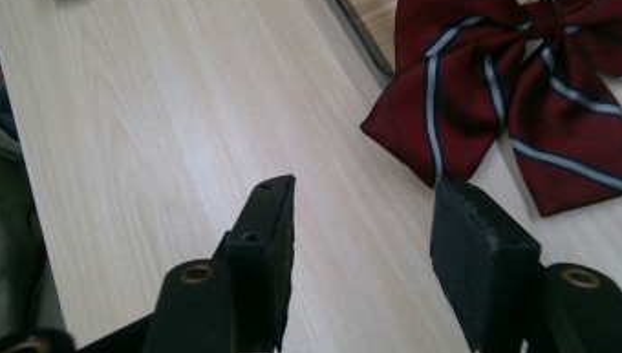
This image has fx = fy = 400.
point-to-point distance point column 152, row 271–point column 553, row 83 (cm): 24.2
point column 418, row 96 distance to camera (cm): 18.9
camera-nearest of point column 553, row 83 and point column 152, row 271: point column 553, row 83
